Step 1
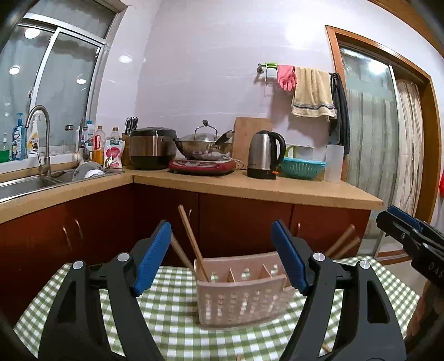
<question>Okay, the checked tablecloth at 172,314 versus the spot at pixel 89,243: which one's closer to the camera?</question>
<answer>The checked tablecloth at 172,314</answer>
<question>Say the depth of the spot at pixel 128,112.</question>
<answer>Roughly 1.279 metres</answer>
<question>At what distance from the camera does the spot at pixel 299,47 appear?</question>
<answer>Roughly 0.917 metres</answer>
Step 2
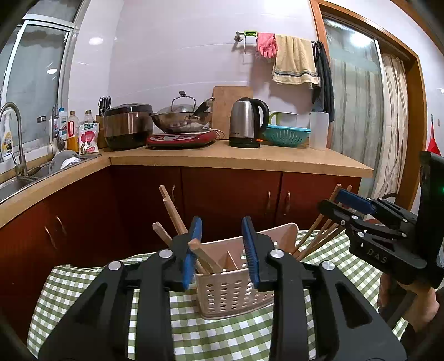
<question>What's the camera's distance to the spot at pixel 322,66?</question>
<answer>Roughly 0.778 metres</answer>
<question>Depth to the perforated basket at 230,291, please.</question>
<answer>Roughly 0.205 metres</answer>
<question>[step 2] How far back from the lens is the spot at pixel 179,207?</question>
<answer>Roughly 0.677 metres</answer>
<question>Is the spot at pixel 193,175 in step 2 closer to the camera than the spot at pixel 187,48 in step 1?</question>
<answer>Yep</answer>
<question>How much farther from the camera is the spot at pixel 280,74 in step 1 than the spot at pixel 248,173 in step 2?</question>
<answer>0.310 metres</answer>
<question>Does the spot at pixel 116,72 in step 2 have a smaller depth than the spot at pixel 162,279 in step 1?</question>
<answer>Nope</answer>
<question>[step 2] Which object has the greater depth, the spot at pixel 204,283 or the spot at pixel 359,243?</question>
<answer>The spot at pixel 204,283</answer>
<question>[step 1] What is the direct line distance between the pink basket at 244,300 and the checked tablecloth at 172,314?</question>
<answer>Roughly 0.167 metres</answer>
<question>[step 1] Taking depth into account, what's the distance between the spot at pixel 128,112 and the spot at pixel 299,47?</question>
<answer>Roughly 1.526 metres</answer>
